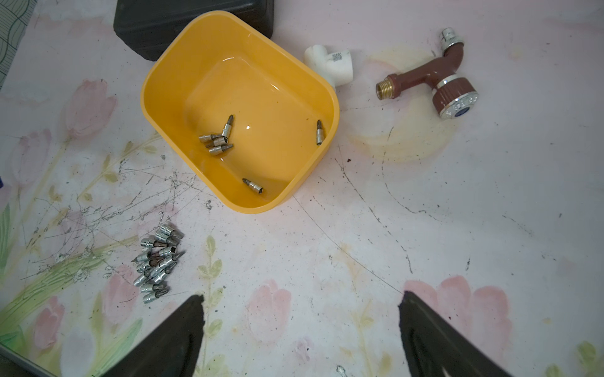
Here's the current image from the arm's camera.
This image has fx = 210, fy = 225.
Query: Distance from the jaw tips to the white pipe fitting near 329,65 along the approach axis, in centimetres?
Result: roughly 23.1 cm
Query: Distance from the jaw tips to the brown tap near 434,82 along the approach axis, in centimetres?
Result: roughly 21.1 cm
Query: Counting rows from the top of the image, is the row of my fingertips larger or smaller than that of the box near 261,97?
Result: larger
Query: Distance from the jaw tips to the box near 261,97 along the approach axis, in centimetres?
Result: roughly 26.6 cm
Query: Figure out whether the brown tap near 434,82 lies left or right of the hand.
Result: right
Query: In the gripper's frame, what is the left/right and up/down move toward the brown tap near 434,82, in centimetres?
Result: right 15.7 cm, up 7.7 cm
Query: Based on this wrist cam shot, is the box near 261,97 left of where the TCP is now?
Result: yep
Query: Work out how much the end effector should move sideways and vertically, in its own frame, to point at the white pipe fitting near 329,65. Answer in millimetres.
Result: right 35 mm, up 94 mm
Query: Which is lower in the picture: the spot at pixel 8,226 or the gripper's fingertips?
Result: the gripper's fingertips
